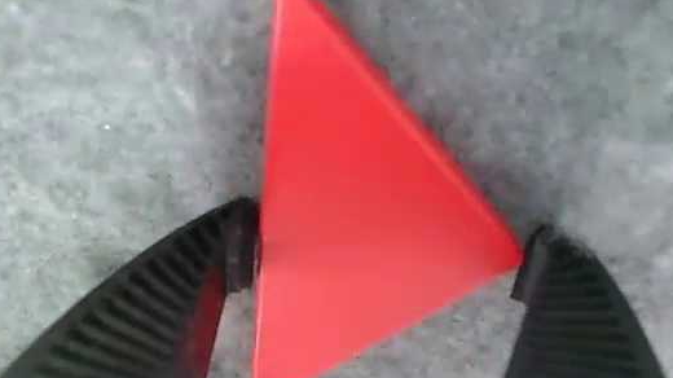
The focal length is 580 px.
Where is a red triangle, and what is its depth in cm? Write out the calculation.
Pixel: (378, 233)
Endpoints: (264, 187), (483, 199)
Apparent span = √((483 - 264)² + (199 - 187)²) = 219 px
Actual span ≈ 4.1 cm
Distance from the camera = focal length · actual span / apparent span = 580 · 4.1 / 219 = 10.9 cm
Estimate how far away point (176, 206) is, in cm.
11.5
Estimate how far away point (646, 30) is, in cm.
9.5
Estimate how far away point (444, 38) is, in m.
0.10
